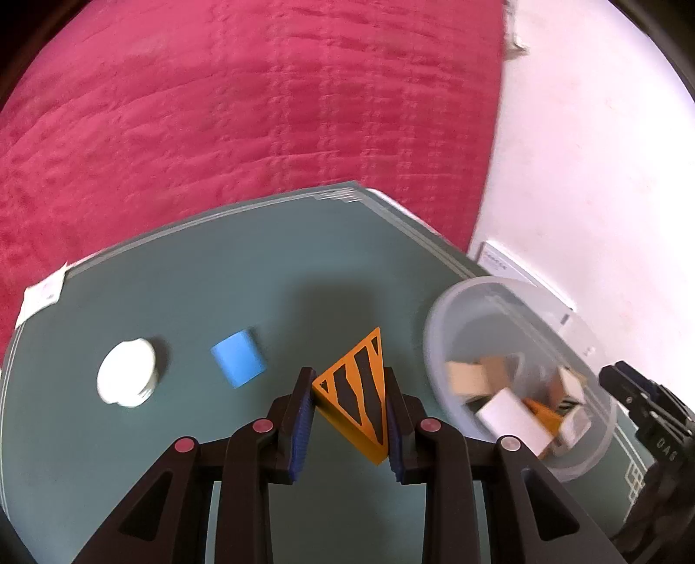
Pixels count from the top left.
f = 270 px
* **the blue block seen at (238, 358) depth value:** 19.2 cm.
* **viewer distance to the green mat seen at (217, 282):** 28.3 cm.
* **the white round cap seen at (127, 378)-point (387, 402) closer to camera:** Point (387, 402).
